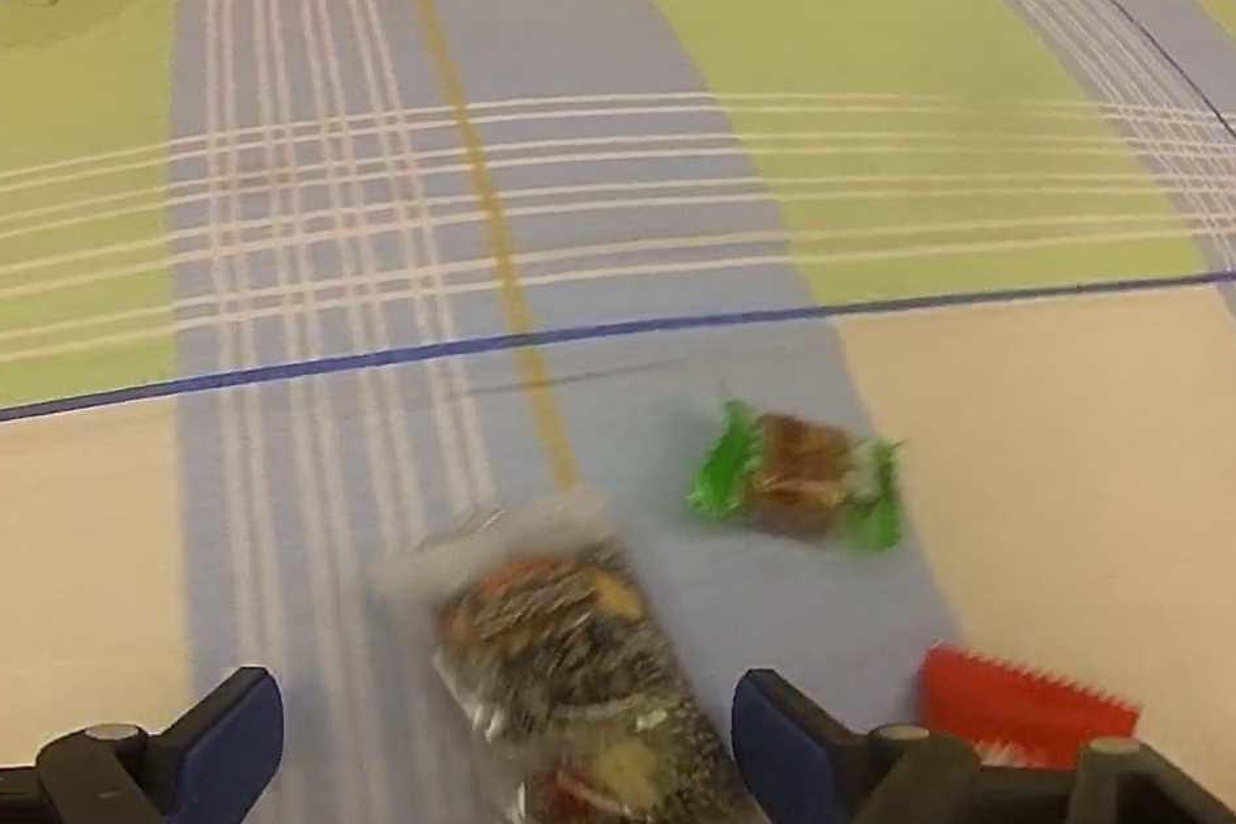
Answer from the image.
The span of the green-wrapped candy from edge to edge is 24 mm.
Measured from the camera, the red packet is 158 mm away.
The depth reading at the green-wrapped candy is 182 mm.
